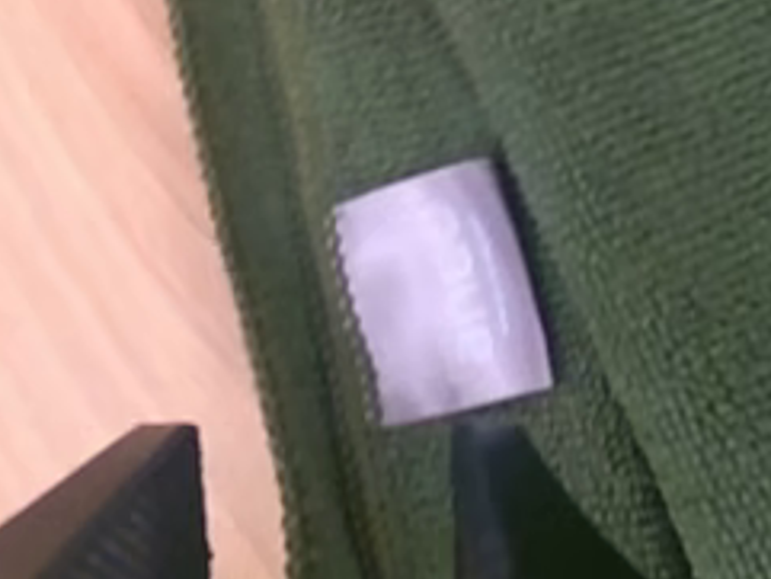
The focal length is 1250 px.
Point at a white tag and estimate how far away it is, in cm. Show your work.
Location: (439, 295)
Opposite edges: (356, 319), (531, 269)
Apparent size = √((531 − 356)² + (319 − 269)²) = 182 px
Real size ≈ 2.4 cm
Depth = focal length × real size / apparent size = 1250 × 2.4 / 182 = 16.5 cm
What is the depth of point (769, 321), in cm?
15.5
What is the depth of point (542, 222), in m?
0.159
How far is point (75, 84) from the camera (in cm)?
18.7
